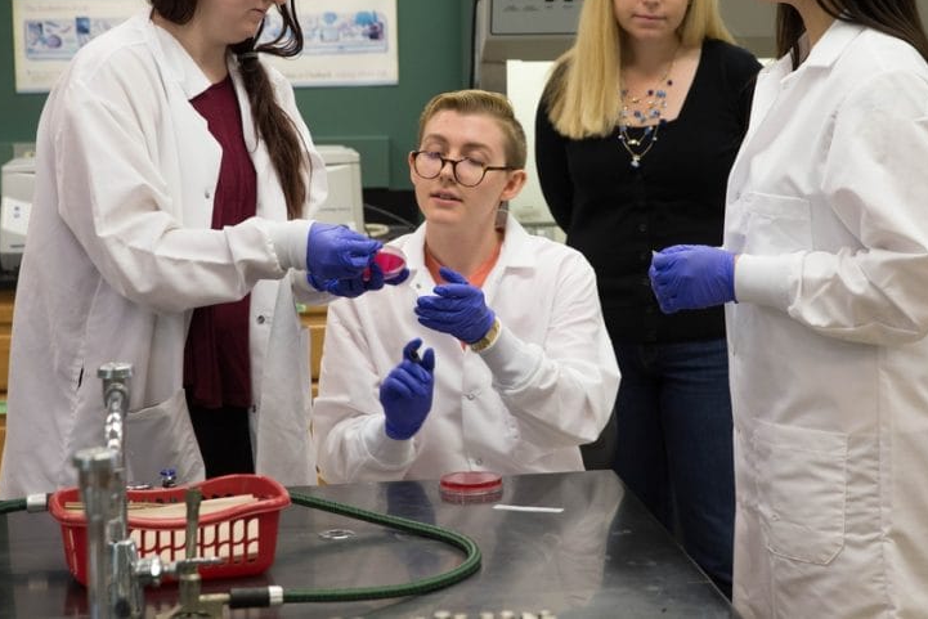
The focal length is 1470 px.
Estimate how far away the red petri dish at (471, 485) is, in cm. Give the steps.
Opposite edges: (439, 487), (503, 487)
True size ~ 7.4 cm
Apparent size = 503 - 439 = 64 px
Distance = focal length * true size / apparent size = 1470 * 7.4 / 64 = 170.0 cm
